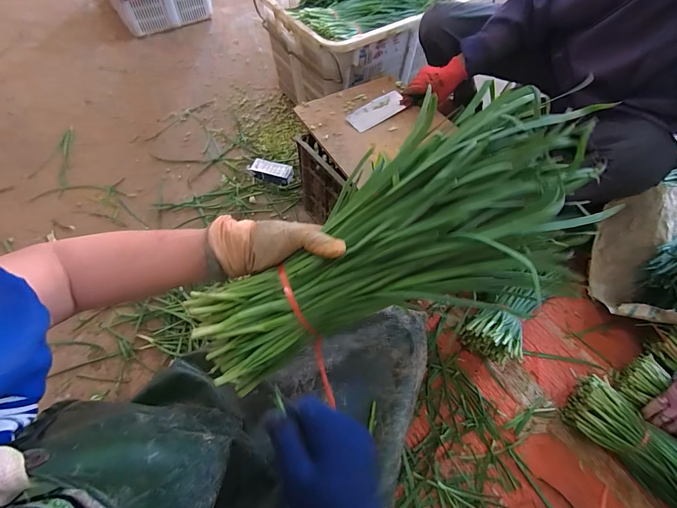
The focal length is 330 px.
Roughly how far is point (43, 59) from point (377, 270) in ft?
6.333

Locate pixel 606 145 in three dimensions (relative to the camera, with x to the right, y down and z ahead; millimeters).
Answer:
(559, -226, 690)

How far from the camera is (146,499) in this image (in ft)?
0.609

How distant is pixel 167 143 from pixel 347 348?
1.140m

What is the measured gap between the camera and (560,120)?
0.332m

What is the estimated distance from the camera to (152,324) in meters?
0.864

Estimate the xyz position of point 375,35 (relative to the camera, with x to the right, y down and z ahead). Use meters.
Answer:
(0.106, -0.624, 0.947)

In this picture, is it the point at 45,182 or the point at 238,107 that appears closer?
the point at 45,182

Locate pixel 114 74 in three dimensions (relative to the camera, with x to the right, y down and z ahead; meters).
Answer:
(-0.964, -0.775, 1.429)

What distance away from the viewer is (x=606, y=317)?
891 mm

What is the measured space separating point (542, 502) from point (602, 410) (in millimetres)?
232

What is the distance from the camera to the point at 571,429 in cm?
75.6

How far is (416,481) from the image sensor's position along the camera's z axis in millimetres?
696

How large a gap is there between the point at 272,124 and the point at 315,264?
1.091 m

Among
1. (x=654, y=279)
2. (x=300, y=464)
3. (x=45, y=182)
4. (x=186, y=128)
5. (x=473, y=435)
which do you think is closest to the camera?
(x=300, y=464)

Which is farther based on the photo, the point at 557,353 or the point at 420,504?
the point at 557,353

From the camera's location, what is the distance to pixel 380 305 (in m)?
0.328

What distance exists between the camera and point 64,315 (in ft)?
1.076

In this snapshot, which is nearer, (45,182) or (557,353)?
(557,353)

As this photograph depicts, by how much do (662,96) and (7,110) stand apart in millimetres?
2041

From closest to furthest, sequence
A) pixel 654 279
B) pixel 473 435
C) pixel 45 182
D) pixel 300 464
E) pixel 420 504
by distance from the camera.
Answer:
pixel 300 464
pixel 420 504
pixel 473 435
pixel 654 279
pixel 45 182

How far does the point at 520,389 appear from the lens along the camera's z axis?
80.4 cm

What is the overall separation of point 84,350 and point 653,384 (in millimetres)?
1356
